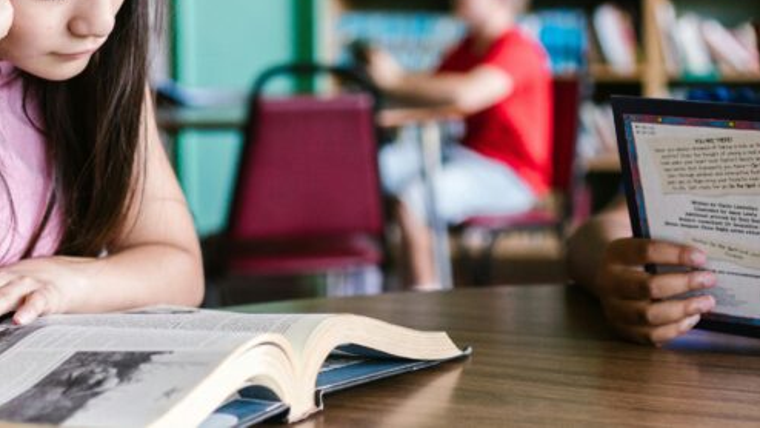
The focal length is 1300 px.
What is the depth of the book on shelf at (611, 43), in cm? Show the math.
Opposite edges: (605, 3), (625, 74)
Actual size ≈ 28.2 cm
Size in the image = √((625 - 605)² + (74 - 3)²) = 74 px
Depth = focal length · actual size / size in the image = 1300 · 28.2 / 74 = 495.4 cm
